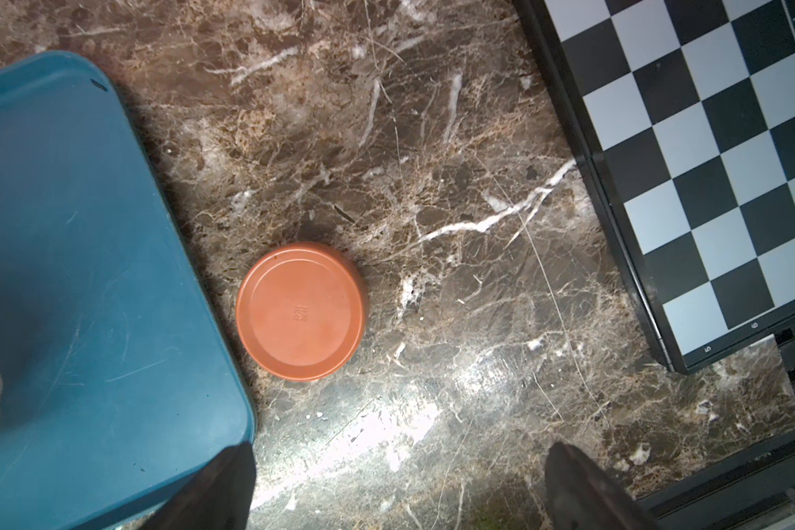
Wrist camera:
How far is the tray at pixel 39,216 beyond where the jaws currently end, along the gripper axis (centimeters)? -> Looks like 14.4 cm.
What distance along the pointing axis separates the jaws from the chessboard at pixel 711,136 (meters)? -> 0.157 m in the pointing direction.
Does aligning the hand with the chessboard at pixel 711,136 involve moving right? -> yep
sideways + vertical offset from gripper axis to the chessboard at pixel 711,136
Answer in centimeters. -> Move 18.7 cm right and 6.1 cm up.
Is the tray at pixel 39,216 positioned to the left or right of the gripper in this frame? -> Left.
